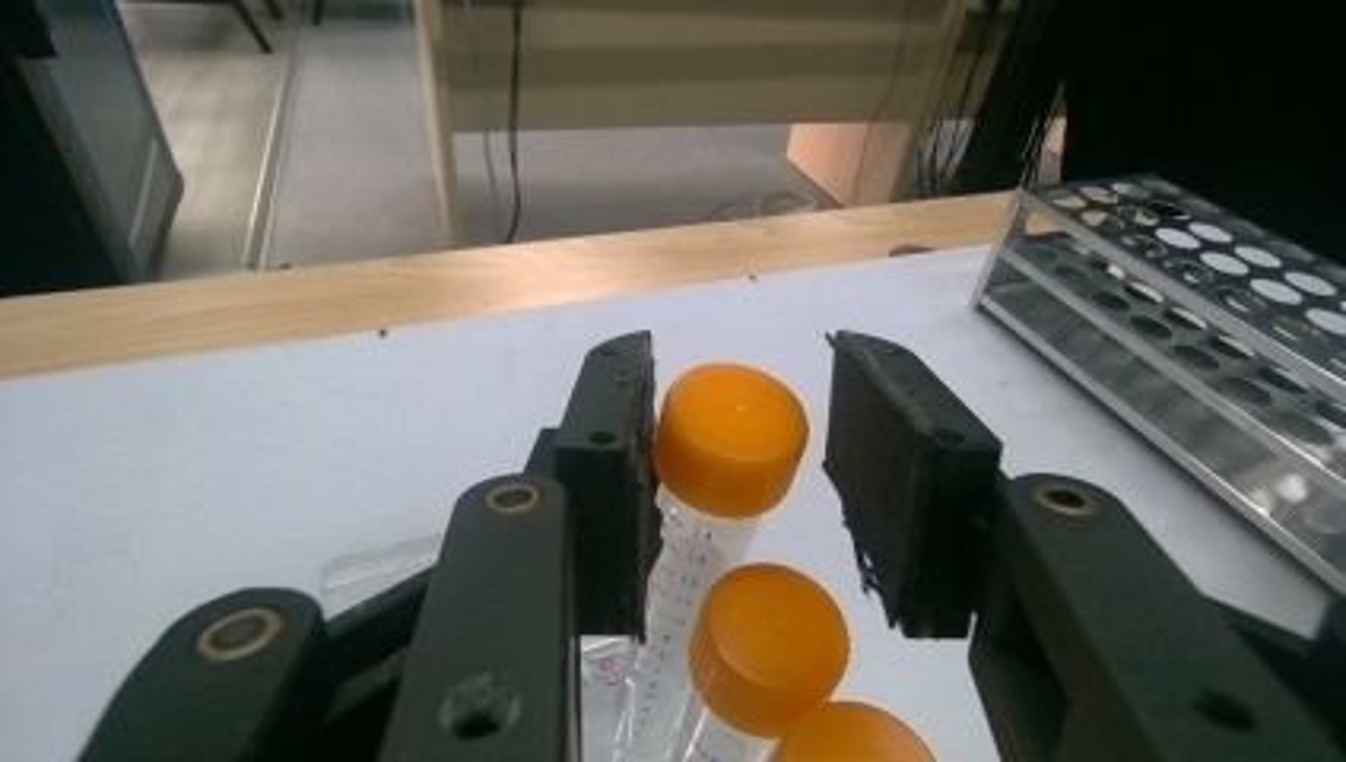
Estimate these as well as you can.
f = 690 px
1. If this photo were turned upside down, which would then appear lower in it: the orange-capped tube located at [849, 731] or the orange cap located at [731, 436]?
the orange cap
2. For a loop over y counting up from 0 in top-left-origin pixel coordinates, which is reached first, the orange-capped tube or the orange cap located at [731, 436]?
the orange cap
